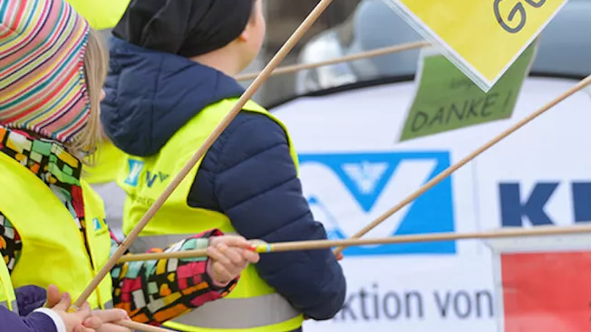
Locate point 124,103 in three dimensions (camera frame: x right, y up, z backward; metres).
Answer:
(-0.34, 0.13, -6.62)

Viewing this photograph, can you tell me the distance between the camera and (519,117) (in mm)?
11014

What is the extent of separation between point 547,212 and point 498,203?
0.17m

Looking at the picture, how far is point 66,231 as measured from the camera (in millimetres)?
5498

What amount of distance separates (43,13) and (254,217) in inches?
31.8

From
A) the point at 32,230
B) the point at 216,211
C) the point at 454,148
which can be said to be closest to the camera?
the point at 32,230

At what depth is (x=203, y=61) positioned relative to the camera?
669cm

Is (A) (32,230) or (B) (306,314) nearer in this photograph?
(A) (32,230)

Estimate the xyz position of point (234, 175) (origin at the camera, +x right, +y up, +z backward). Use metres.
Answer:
(-0.12, -0.02, -6.21)

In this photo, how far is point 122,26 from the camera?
6809mm

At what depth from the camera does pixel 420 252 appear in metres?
11.0

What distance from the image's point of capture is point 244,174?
6.21 m

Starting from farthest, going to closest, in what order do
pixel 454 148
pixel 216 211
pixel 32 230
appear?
pixel 454 148
pixel 216 211
pixel 32 230

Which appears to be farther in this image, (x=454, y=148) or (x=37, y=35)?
(x=454, y=148)

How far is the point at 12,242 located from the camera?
5.38 m

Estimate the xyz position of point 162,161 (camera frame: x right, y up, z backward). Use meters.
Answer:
(-0.26, 0.01, -6.52)

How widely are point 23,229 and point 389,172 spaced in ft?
19.1

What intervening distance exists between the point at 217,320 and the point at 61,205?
1028 mm

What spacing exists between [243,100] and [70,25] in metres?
0.67

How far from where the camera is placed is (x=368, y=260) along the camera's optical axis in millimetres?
11073

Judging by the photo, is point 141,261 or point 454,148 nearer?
point 141,261

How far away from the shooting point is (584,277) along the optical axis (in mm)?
7615

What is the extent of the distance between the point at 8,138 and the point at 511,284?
2320 millimetres
